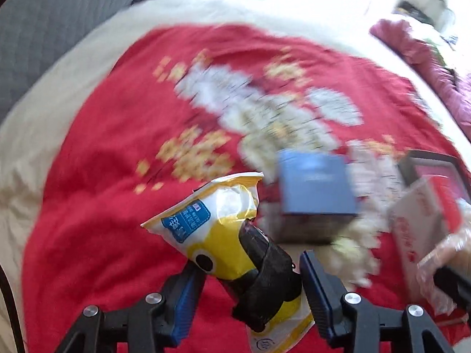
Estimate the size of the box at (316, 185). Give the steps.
Physical size: about 9.8 cm
Opposite edges: (313, 243), (319, 152)
Apparent size = sqrt((319 - 313)^2 + (243 - 152)^2) = 91 px
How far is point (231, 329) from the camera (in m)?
0.18
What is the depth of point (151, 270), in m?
0.18
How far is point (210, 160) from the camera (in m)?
0.27
